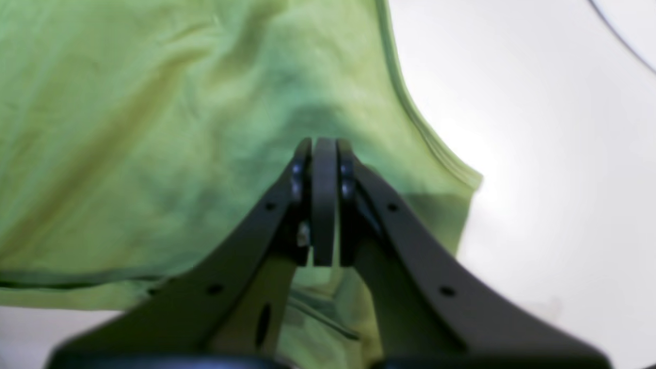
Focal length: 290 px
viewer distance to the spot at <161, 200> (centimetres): 20
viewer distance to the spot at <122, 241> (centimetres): 20
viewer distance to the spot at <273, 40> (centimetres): 17
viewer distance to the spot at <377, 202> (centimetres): 8
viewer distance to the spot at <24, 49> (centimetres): 21
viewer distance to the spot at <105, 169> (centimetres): 20
